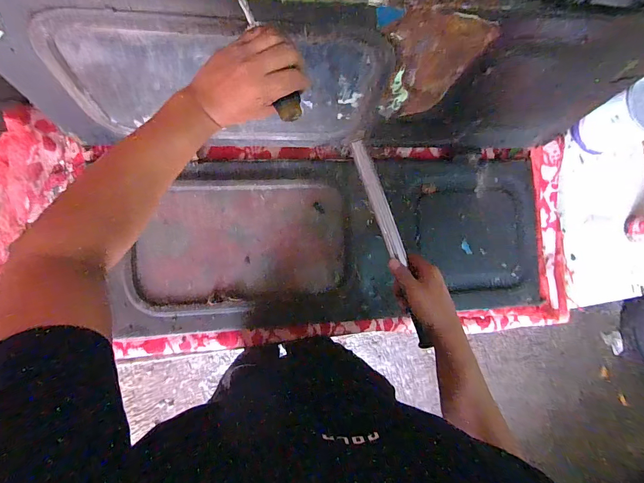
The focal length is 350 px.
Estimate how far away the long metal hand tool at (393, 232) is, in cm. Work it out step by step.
Edges: (356, 140), (430, 348)
Physical size across the line of sight ~ 33.8 cm
Size in the image = sqrt((430 - 356)**2 + (348 - 140)**2) = 221 px
Depth = focal length * physical size / size in the image = 350 * 33.8 / 221 = 53.5 cm
